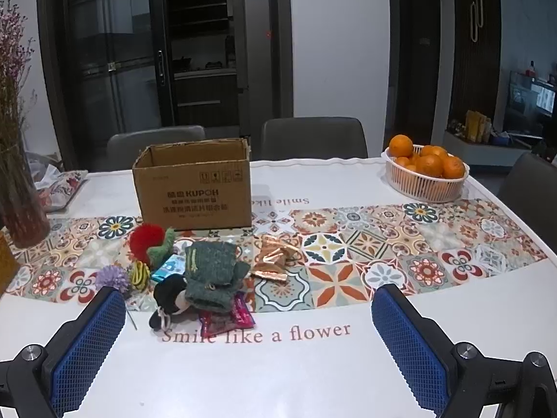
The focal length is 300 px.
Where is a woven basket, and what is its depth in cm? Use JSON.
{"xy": [427, 189], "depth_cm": 65.2}
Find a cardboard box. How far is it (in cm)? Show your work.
Location: (188, 185)
Edges: (135, 187), (250, 182)
Span in the image = sqrt((250 - 135)^2 + (187 - 182)^2) = 115 px
Physical span ≈ 22.7 cm
Depth = focal length * physical span / span in the image = 300 * 22.7 / 115 = 59.2 cm
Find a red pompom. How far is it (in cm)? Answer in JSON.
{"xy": [147, 235], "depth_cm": 50.7}
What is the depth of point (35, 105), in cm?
157.2
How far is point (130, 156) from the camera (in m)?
0.956
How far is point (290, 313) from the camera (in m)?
0.425
